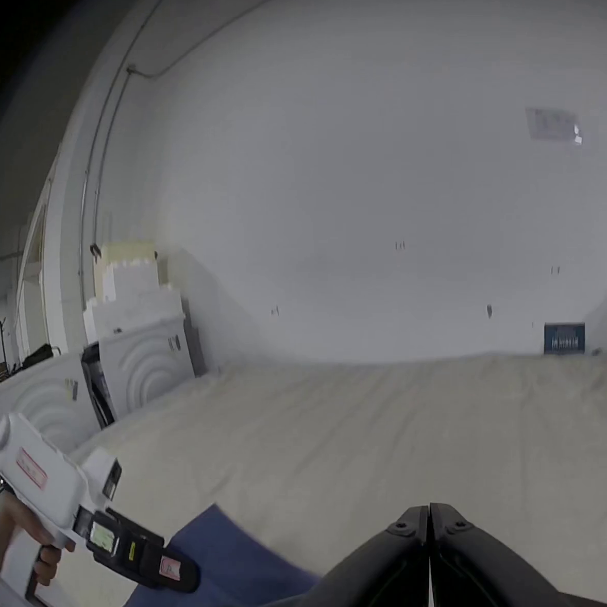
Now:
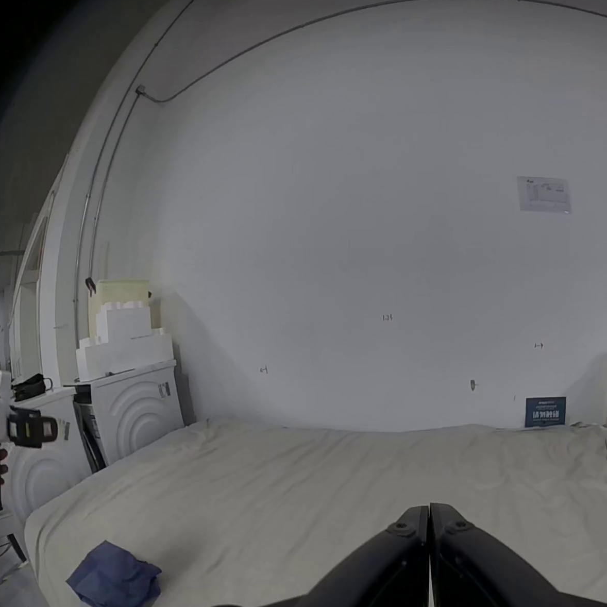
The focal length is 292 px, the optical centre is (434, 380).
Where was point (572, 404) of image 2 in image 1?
[591, 331]
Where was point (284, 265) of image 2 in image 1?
[291, 205]
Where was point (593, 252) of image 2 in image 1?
[605, 180]
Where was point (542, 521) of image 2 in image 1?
[572, 426]
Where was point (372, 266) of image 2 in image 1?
[381, 196]
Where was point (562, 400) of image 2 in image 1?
[582, 327]
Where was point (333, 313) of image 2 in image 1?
[343, 245]
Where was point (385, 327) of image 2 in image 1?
[397, 256]
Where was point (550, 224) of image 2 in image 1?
[560, 152]
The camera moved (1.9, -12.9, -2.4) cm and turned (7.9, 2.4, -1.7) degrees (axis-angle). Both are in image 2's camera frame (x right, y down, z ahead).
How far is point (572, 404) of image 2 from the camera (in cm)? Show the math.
In image 1: (591, 331)
Lens distortion: too large to triangulate
Depth by eye ~ 115.2 cm
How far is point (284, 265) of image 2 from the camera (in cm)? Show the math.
In image 1: (291, 205)
Lens distortion: too large to triangulate
Depth by eye ~ 115.0 cm
